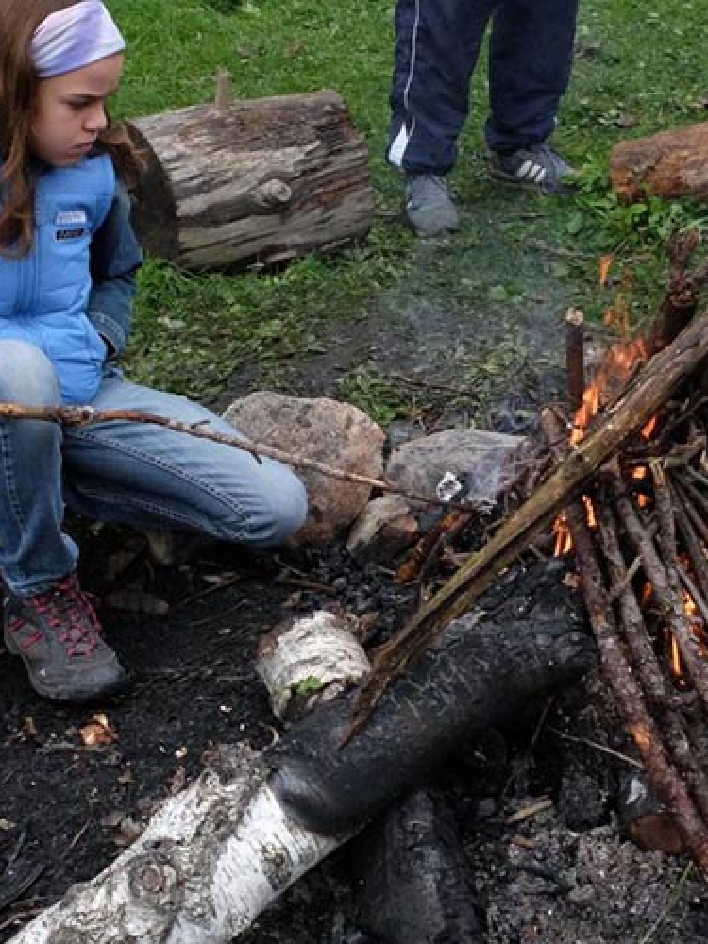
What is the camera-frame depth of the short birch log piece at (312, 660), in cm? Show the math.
Edge pixels: (260, 682), (354, 627)
Physical size across the view ≈ 23.9 cm
Size in the image = √((354 - 260)² + (682 - 627)²) = 109 px
Focal length ≈ 1360 px
Depth = focal length · physical size / size in the image = 1360 · 23.9 / 109 = 298.2 cm
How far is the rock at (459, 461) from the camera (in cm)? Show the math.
Edge pixels: (391, 452), (519, 474)
Physical size across the view ≈ 35.4 cm
Size in the image = √((519 - 391)² + (474 - 452)²) = 130 px
Depth = focal length · physical size / size in the image = 1360 · 35.4 / 130 = 370.3 cm
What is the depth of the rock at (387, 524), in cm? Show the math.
Edge pixels: (350, 530), (419, 530)
Physical size across the view ≈ 18.4 cm
Size in the image = 419 - 350 = 69 px
Depth = focal length · physical size / size in the image = 1360 · 18.4 / 69 = 362.7 cm
